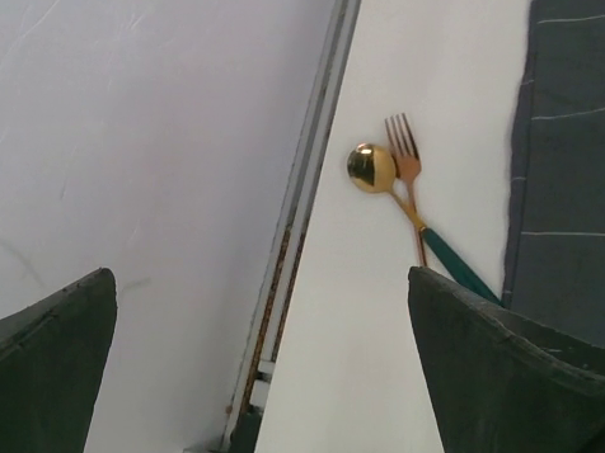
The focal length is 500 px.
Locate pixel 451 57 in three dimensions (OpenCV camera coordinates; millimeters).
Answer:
(137, -156, 462)

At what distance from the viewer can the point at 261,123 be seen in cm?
51.0

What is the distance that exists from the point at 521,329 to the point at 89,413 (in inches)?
4.10

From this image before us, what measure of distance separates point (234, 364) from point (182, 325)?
0.089 meters

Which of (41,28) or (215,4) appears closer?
(41,28)

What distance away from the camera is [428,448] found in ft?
1.153

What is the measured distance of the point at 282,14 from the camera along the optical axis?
0.532 metres

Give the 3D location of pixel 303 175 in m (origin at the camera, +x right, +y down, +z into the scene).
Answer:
(0.000, -0.054, 0.531)

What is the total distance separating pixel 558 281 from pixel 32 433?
0.342 m

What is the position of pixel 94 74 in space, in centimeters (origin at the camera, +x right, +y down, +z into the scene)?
(-15.0, -11.0, 34.3)

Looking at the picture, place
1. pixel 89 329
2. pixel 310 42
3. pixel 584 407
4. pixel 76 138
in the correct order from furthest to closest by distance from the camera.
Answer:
pixel 310 42
pixel 76 138
pixel 89 329
pixel 584 407

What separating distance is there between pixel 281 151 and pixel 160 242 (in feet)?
0.629

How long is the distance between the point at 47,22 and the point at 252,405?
352mm

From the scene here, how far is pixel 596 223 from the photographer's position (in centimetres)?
34.9

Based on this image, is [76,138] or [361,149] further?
[361,149]

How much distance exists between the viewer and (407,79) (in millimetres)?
477

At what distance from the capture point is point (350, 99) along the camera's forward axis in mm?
501

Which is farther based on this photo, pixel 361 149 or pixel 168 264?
pixel 361 149

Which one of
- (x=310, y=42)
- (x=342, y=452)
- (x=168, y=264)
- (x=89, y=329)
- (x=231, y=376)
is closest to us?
(x=89, y=329)

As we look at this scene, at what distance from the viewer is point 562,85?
1.307 ft

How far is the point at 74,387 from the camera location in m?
0.113

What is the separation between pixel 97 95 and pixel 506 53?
341mm

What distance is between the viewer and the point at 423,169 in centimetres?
43.3
